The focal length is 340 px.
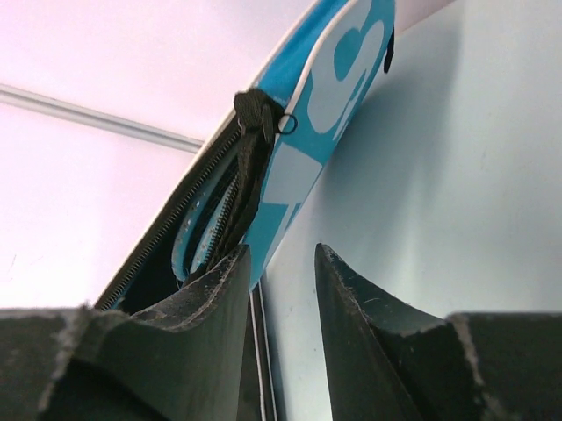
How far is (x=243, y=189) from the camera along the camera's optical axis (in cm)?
14.6

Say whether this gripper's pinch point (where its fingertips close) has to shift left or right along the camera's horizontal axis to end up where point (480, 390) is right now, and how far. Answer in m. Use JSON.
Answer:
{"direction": "right", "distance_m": 0.019}

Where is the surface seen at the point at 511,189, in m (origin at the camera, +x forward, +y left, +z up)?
(0.192, -0.128, 0.013)

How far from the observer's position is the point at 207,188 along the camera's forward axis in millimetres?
149

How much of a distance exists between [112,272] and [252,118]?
0.759 m

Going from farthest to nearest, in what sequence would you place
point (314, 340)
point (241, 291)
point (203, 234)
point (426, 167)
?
point (314, 340) → point (426, 167) → point (203, 234) → point (241, 291)

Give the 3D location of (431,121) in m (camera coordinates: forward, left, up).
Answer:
(0.250, -0.108, 0.067)

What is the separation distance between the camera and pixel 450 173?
0.751ft

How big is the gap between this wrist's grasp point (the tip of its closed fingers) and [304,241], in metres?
0.226

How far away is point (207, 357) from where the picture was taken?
0.069 m

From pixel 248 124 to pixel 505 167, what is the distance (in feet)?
0.505

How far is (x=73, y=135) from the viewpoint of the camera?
73.6 cm

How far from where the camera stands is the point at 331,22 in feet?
0.518

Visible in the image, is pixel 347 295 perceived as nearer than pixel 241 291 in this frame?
Yes

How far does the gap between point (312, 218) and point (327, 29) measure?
0.756ft

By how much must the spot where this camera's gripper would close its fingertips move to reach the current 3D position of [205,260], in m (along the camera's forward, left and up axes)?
(0.002, 0.034, -0.004)

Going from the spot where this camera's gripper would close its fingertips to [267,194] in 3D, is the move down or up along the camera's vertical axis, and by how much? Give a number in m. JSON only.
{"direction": "up", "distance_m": 0.025}

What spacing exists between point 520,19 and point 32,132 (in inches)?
32.63

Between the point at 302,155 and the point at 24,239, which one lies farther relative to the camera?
the point at 24,239

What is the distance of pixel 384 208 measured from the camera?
27.8cm

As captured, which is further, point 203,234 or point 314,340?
point 314,340

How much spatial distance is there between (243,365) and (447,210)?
28.0 centimetres

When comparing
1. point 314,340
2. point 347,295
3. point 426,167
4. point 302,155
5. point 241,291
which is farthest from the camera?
point 314,340

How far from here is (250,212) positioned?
152 mm

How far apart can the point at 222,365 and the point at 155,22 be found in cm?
40.0

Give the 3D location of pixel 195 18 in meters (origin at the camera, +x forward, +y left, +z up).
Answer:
(0.356, 0.094, 0.203)

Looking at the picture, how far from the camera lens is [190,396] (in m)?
0.064
